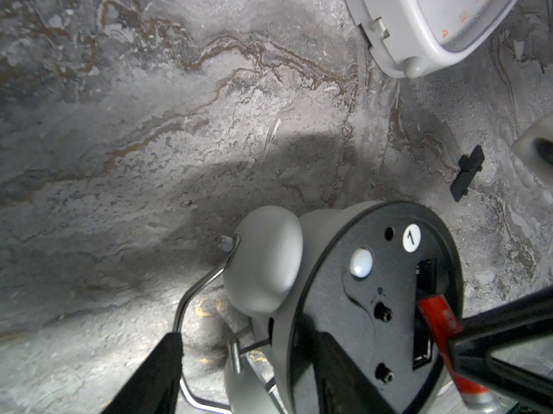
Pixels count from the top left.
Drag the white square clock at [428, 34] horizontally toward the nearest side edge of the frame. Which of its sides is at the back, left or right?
left
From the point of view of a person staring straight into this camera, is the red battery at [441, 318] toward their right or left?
left
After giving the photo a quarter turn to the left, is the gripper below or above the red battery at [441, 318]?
below
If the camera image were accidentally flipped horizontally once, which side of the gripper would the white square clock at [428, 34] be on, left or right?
left
